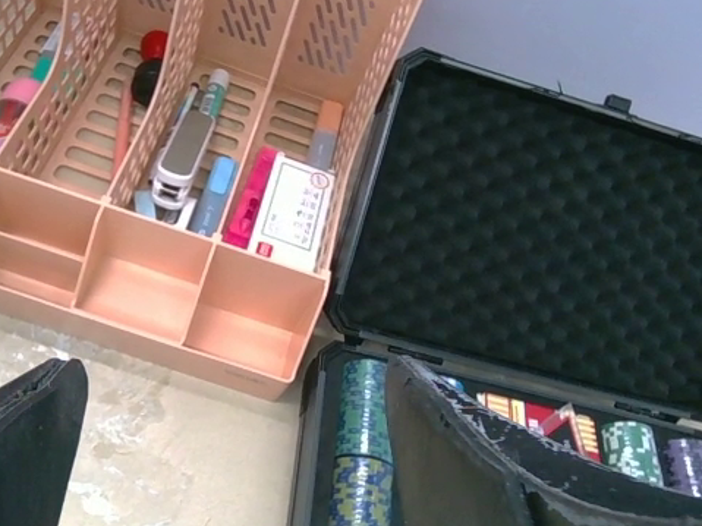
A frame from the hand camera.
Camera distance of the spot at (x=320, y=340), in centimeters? 49.7 cm from the camera.
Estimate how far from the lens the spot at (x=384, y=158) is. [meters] It's roughly 0.465 m from the lens.
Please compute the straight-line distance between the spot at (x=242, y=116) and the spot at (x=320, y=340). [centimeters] Looks like 24.1 cm.
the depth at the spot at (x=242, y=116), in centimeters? Looks like 60.0 cm.
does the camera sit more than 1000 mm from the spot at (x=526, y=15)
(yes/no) no
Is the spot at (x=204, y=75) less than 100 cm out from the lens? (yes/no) yes
